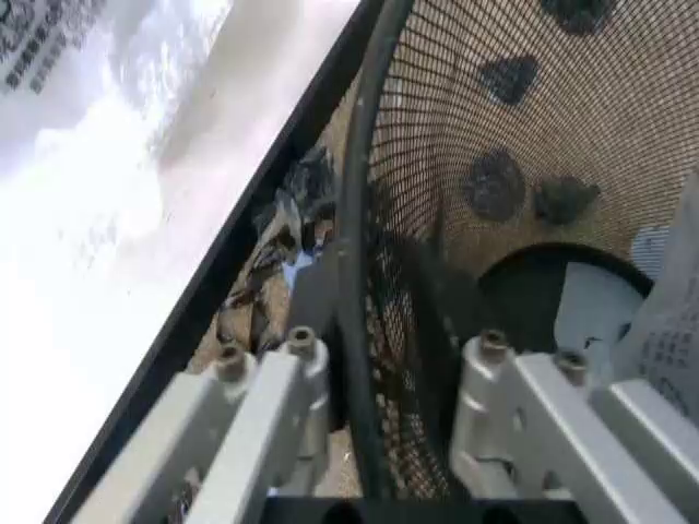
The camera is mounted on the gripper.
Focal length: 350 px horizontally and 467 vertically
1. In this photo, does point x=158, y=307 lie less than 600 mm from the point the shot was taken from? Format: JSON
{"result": true}
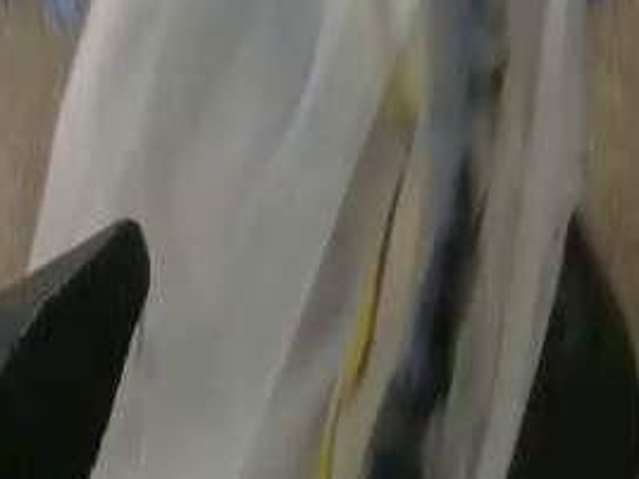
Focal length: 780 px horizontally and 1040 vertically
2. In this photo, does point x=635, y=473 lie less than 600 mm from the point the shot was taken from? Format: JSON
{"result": true}
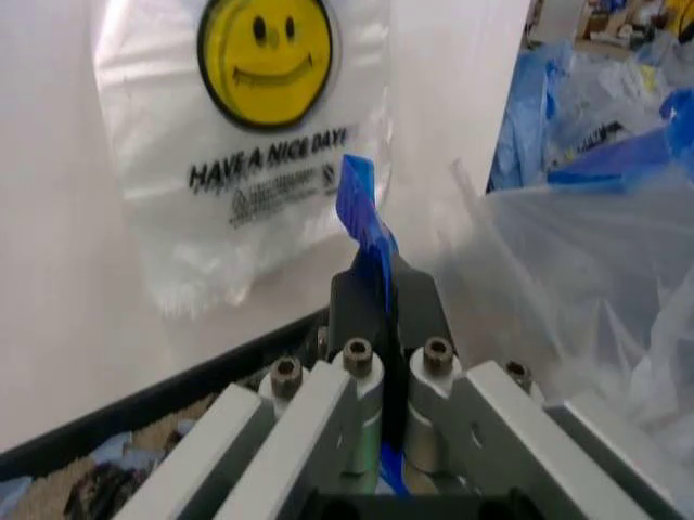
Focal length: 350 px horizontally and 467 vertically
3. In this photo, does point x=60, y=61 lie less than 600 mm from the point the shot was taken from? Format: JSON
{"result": true}
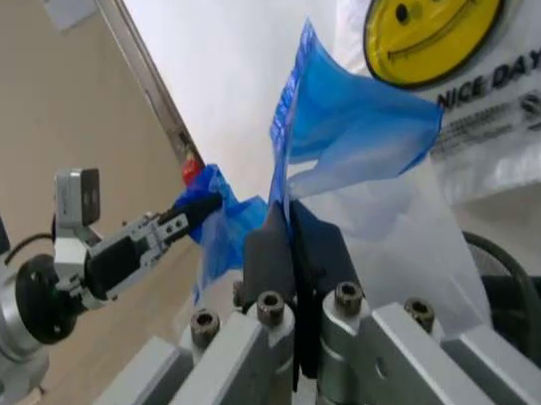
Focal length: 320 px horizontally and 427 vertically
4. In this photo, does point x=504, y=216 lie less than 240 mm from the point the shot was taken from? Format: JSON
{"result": false}
